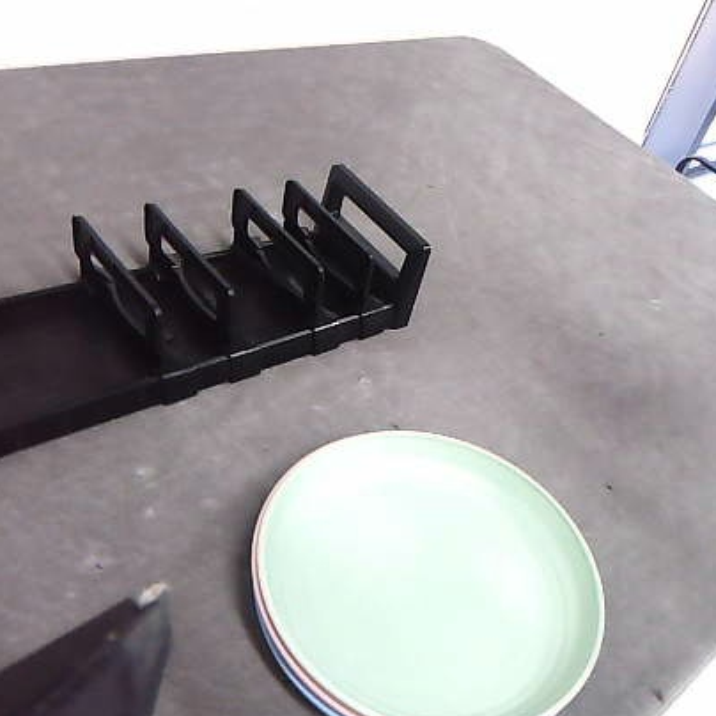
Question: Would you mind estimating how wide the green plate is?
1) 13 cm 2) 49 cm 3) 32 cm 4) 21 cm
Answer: 4

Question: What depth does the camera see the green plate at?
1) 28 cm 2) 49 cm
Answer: 2

